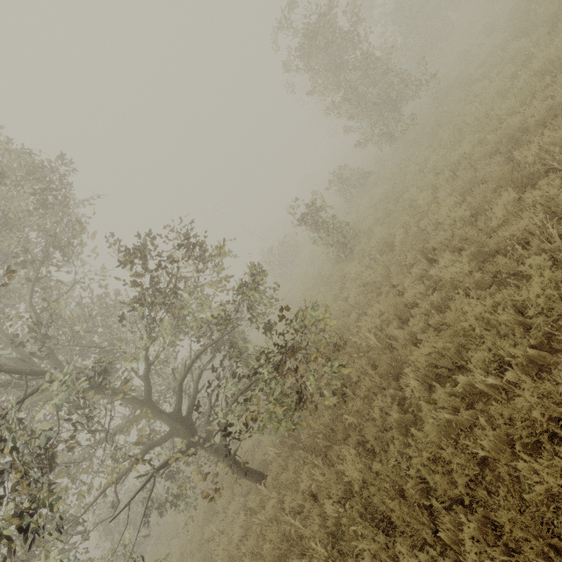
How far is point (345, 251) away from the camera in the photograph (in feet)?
37.9

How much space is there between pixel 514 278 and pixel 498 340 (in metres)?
1.54

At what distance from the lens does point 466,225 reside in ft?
20.0

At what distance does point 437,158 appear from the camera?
923 cm

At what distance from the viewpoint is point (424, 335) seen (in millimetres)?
5094

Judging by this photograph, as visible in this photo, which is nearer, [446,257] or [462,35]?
[446,257]

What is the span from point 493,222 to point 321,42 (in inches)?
391

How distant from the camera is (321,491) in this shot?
17.7ft

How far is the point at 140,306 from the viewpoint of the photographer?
5.25 meters

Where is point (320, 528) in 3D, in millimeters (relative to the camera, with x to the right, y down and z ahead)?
(703, 4350, 4945)

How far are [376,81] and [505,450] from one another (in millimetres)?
14632

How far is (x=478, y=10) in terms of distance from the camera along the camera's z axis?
48.6 feet

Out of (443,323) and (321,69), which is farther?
(321,69)

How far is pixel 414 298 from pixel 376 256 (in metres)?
3.55

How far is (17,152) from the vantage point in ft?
18.2

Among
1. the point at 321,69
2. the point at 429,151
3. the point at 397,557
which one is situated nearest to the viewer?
the point at 397,557

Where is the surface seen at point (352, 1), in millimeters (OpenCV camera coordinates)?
(2802, -10948, 11000)

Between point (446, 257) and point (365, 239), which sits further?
point (365, 239)

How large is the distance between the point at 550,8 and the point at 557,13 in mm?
224

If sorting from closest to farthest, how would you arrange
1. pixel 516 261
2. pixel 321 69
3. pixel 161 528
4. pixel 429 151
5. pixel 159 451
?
1. pixel 516 261
2. pixel 159 451
3. pixel 429 151
4. pixel 321 69
5. pixel 161 528

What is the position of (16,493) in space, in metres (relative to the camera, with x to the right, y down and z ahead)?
(-2.80, 2.24, 2.97)

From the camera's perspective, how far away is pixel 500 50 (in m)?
9.16
